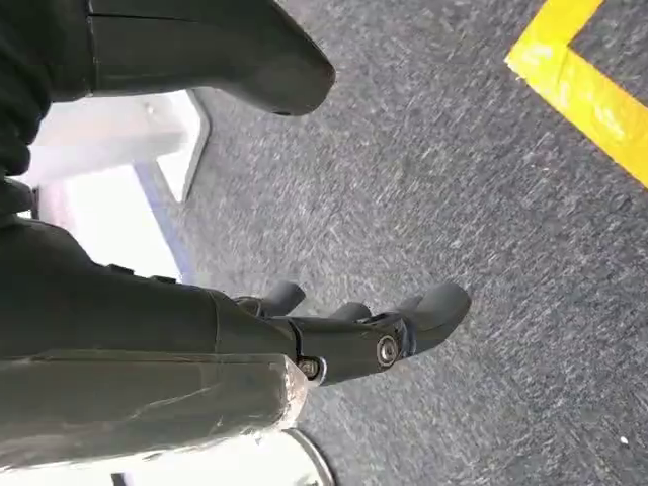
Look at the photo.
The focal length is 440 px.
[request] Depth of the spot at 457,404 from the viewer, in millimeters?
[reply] 718
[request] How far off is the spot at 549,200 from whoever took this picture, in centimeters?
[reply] 55.9
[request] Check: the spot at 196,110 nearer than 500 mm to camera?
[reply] No
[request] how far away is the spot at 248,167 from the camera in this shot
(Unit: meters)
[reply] 1.102
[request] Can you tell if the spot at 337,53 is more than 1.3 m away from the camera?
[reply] No
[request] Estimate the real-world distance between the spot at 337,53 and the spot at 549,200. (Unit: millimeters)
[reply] 473
